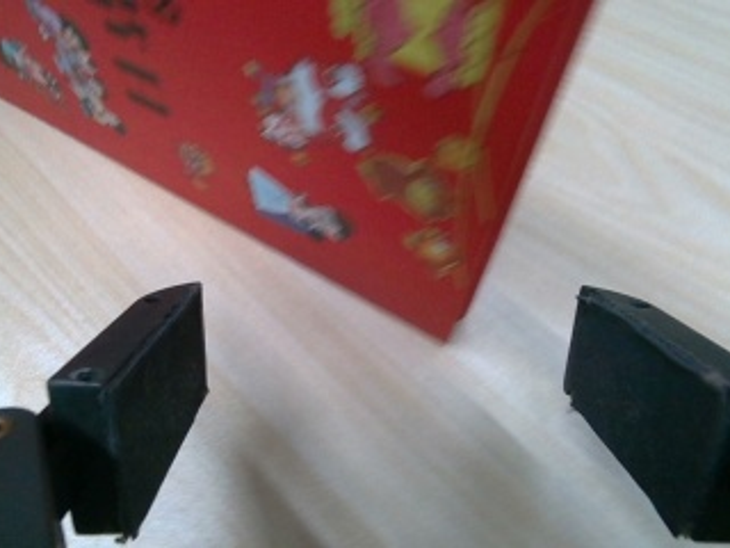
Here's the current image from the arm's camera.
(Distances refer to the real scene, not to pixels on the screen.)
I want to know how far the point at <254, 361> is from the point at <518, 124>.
8.7 cm
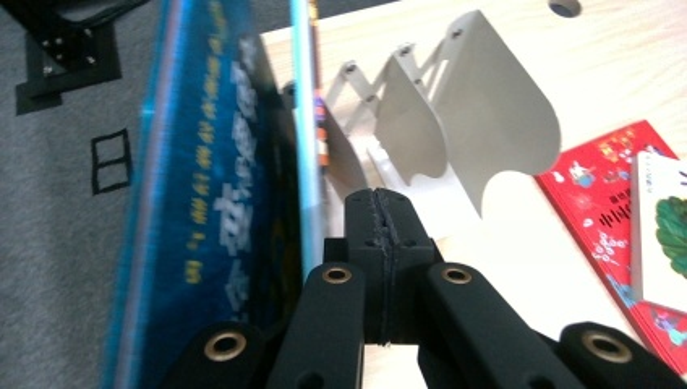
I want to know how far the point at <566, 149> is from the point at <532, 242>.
13.6 cm
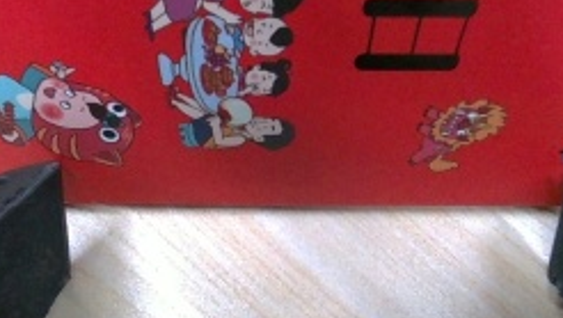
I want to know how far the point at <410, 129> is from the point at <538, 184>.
2.7 cm
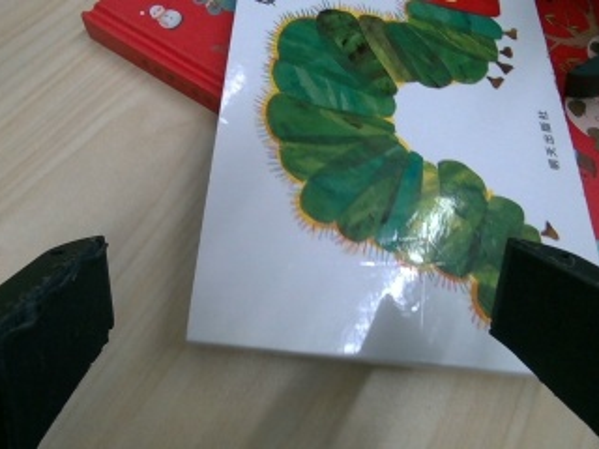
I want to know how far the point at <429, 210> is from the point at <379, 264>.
2.6 cm
